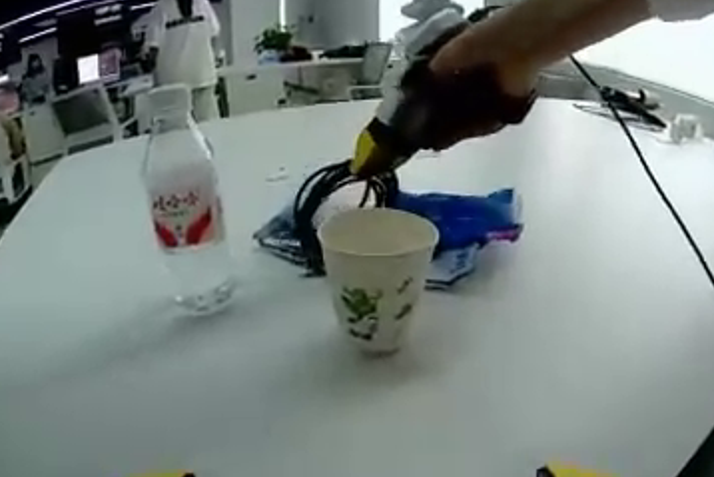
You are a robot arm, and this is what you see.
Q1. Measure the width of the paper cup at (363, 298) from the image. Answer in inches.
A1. 2.4

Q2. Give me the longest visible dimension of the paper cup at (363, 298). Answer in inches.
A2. 3.5

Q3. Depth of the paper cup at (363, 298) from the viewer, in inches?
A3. 10.0

